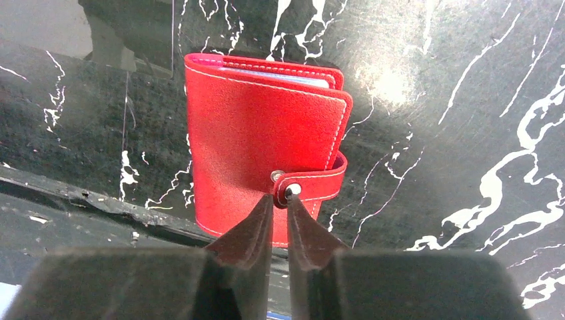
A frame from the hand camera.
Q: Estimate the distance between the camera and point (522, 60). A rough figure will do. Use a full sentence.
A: The depth of point (522, 60) is 13 centimetres.
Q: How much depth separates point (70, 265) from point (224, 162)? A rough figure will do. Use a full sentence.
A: Relative to point (70, 265), point (224, 162) is further back by 12 centimetres.
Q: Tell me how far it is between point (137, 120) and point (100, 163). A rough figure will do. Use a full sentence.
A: The distance from point (137, 120) to point (100, 163) is 5 centimetres.
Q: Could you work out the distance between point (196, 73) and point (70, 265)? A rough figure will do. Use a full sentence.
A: The Euclidean distance from point (196, 73) to point (70, 265) measures 11 centimetres.
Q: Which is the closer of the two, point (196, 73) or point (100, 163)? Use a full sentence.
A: Between point (196, 73) and point (100, 163), the one more in the foreground is point (196, 73).
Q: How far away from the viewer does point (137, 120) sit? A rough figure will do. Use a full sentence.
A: The camera depth at point (137, 120) is 16 centimetres.
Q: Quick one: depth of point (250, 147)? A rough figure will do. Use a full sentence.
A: Point (250, 147) is at a depth of 14 centimetres.
